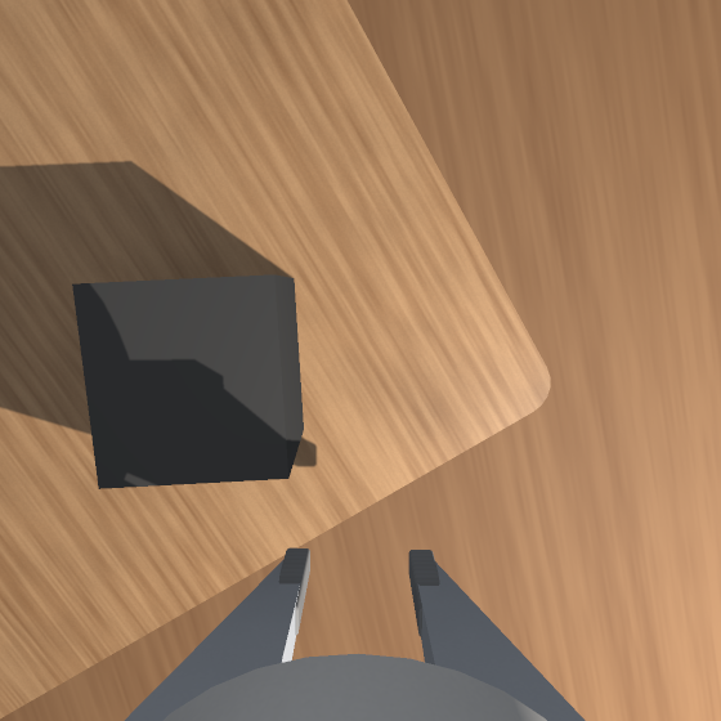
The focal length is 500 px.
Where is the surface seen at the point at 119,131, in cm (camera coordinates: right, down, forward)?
(-8.6, -8.1, 17.6)

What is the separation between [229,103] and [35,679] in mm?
242

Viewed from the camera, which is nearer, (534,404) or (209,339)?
(209,339)

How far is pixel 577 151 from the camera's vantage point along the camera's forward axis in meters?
0.182

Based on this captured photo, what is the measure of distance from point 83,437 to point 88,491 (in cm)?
2.2

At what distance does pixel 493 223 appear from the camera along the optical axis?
18.5 cm

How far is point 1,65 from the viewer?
0.565 ft

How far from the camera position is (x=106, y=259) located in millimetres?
183

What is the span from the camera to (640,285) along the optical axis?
18.9 cm

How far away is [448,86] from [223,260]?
0.102m

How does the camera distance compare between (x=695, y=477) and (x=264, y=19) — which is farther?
(x=695, y=477)

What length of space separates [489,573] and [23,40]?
26.3 cm

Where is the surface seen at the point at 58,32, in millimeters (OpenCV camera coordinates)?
(-104, -113, 171)

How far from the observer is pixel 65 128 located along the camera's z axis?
0.176 m

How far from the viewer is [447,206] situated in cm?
18.3

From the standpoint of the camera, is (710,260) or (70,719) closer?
(710,260)

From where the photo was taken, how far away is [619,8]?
175mm
